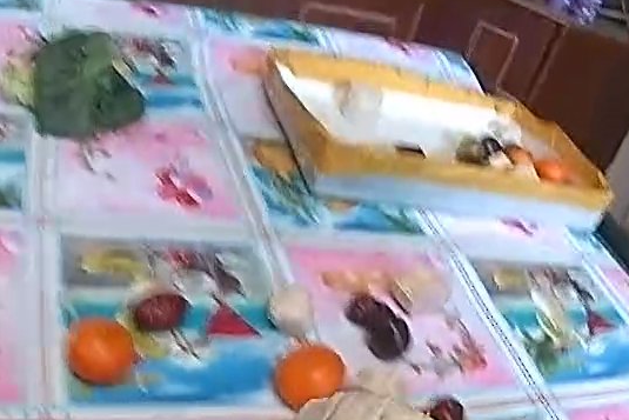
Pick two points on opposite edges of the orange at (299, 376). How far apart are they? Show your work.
Physical size: about 3.6 cm
Edges: (276, 386), (341, 359)
Apparent size = sqrt((341 - 276)^2 + (386 - 359)^2) = 70 px
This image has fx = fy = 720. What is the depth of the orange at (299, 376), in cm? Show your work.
Depth = focal length * physical size / apparent size = 720 * 3.6 / 70 = 37.0 cm
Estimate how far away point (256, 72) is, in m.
0.676
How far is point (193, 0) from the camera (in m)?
1.410
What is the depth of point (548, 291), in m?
0.547
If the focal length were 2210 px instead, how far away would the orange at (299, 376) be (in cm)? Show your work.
Depth = focal length * physical size / apparent size = 2210 * 3.6 / 70 = 113.7 cm
